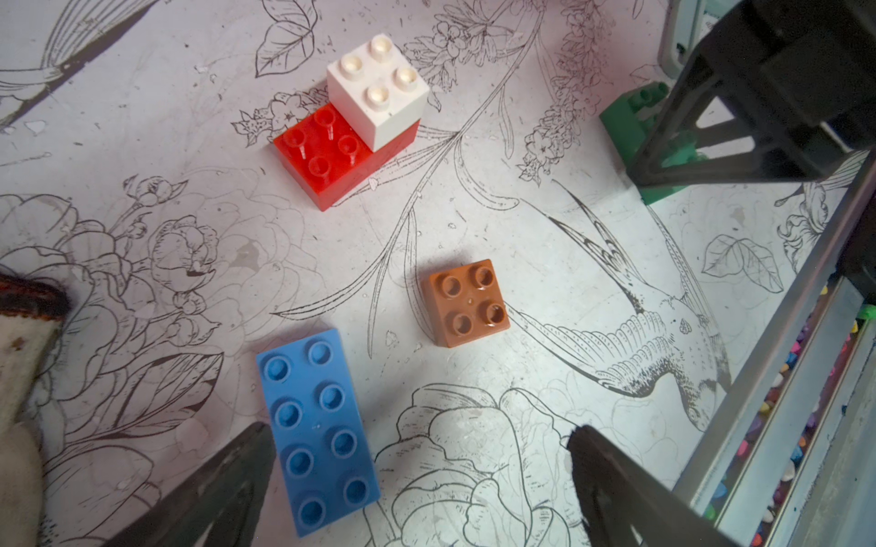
1. Which way should a wrist camera swing, left or right, to re-center its view from the brown brick at (468, 304) to the long blue brick at (318, 436)?
(A) right
(B) left
(B)
2. Which edge of the image, left or right, should be trimmed inward to remove the long blue brick at (318, 436) while keeping the brown brick at (468, 304)?
(A) right
(B) left
(B)
3. If you index the photo as a matrix with rows counted from the top, does the long blue brick at (318, 436) sit in a later row than the white brick at (379, 90)?
(A) no
(B) yes
(B)
